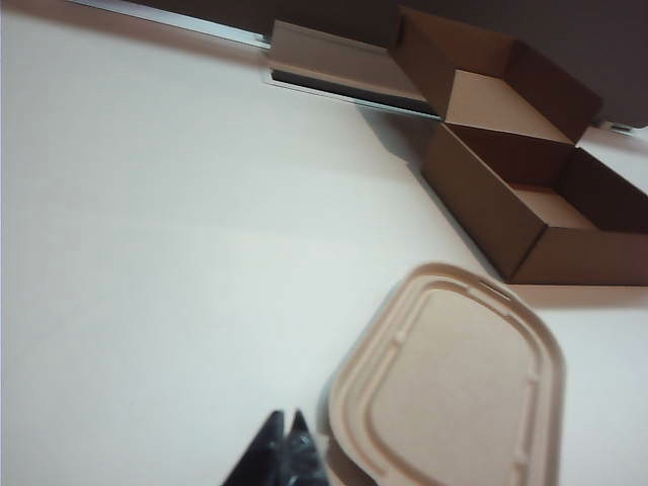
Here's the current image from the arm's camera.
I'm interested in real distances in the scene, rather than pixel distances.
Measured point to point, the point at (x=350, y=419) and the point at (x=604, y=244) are 29.2 cm apart.
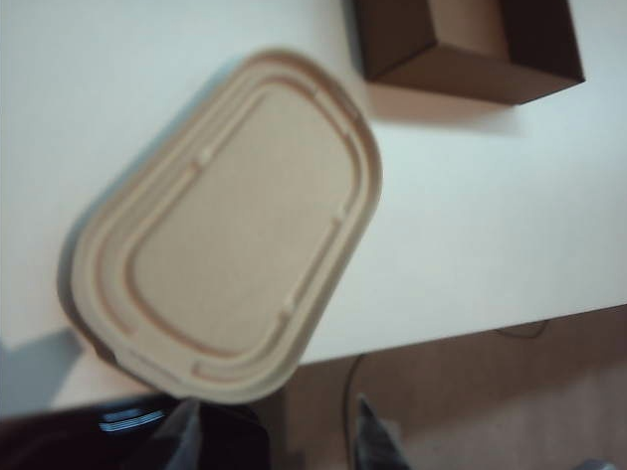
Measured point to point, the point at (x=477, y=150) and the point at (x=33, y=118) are 33.7 cm apart.
